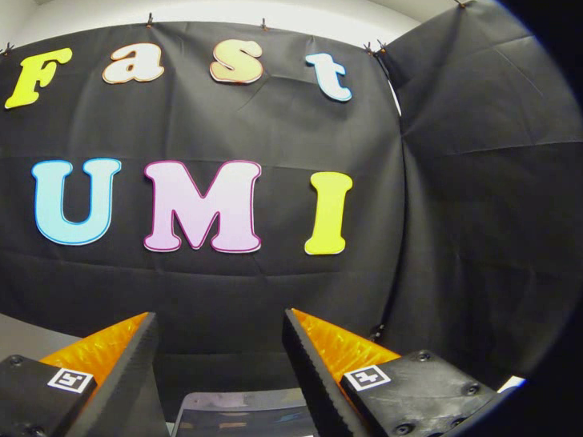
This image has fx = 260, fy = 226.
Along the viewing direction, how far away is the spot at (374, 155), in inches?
35.3

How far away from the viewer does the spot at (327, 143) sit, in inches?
32.8

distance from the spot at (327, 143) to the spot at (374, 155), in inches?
7.6

